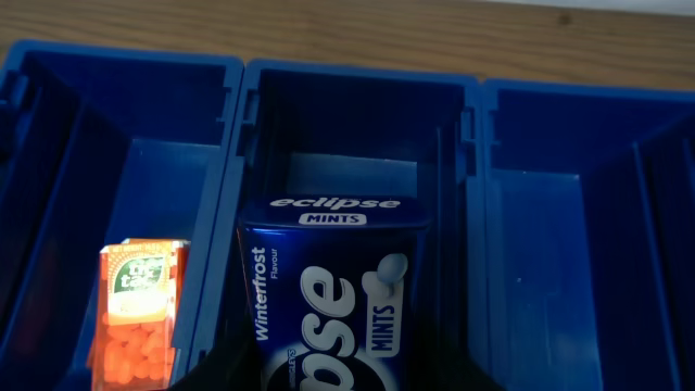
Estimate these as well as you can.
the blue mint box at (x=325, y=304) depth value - 6.5 cm.
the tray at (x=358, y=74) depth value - 15.2 cm.
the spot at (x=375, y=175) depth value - 21.9 cm.
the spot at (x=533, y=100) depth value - 15.6 cm.
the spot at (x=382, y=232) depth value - 6.1 cm.
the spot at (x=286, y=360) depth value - 6.8 cm.
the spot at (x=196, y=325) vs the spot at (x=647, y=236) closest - The spot at (x=196, y=325).
